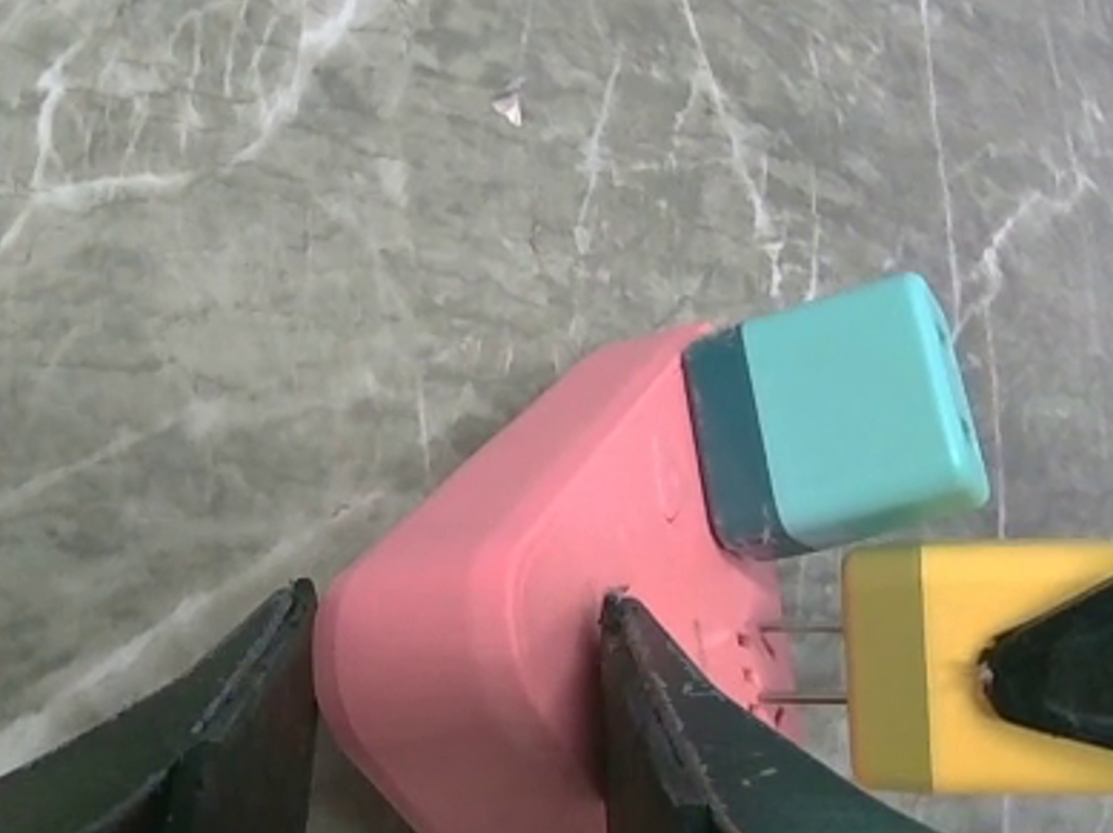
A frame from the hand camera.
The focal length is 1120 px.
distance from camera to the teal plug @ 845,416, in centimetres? 19.0 cm
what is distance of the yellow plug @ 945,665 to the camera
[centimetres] 17.9 cm
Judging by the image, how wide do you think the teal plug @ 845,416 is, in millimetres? 45 mm
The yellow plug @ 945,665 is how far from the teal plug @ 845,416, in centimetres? 4.4 cm
